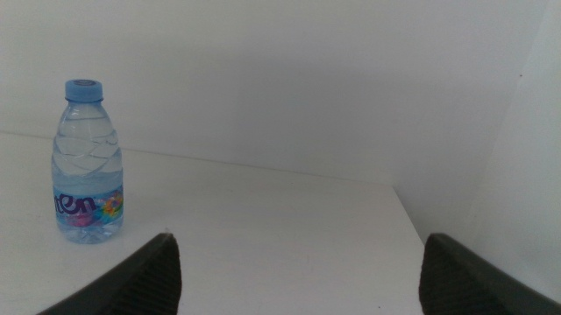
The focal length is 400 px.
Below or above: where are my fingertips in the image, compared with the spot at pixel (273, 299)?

above

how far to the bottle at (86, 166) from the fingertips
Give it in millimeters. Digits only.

323

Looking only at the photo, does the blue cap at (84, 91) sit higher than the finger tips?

yes

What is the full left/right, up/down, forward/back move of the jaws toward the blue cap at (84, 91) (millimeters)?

left by 187, up by 4, forward by 262

